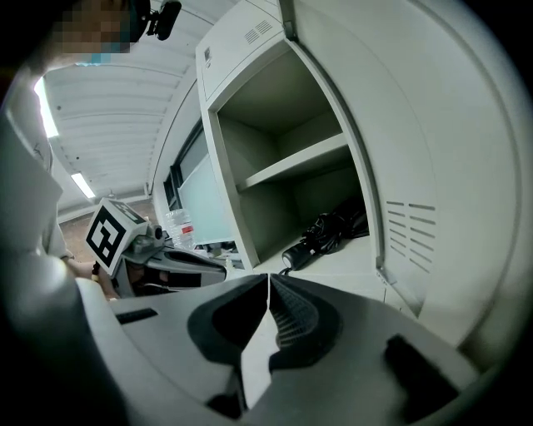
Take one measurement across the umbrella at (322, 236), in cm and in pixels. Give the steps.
Actual size ≈ 7.1 cm
Endpoints: (315, 221), (330, 252)
Size in the image = sqrt((330 - 315)^2 + (252 - 221)^2) = 34 px
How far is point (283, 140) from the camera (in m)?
0.570
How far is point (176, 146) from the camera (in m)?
1.842
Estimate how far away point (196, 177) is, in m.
1.809
